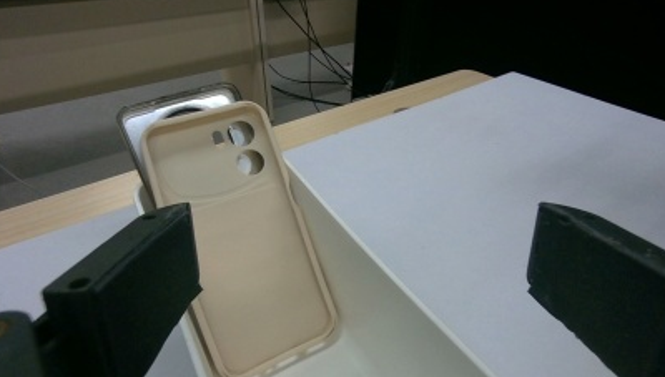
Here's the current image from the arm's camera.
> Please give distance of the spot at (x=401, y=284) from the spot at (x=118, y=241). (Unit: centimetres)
About 12.9 centimetres
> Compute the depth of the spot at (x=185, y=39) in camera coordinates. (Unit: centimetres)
About 145.0 centimetres
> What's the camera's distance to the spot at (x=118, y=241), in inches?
About 2.9 inches
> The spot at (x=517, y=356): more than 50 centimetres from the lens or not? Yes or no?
No
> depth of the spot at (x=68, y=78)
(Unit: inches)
About 52.4 inches
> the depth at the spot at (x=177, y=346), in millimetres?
About 245 millimetres
